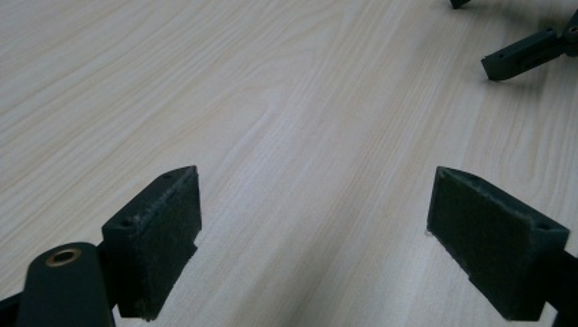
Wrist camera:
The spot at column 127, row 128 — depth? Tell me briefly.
The spot at column 127, row 128 is at a depth of 184 millimeters.

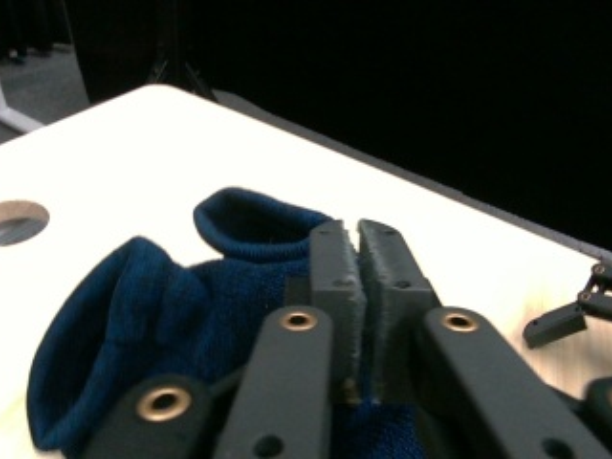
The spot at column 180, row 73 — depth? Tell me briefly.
The spot at column 180, row 73 is at a depth of 1418 millimeters.

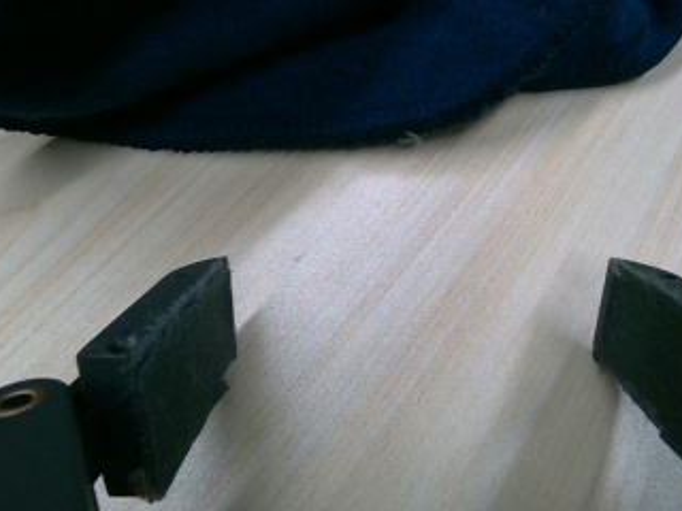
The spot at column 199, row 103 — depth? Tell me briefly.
The spot at column 199, row 103 is at a depth of 131 millimeters.

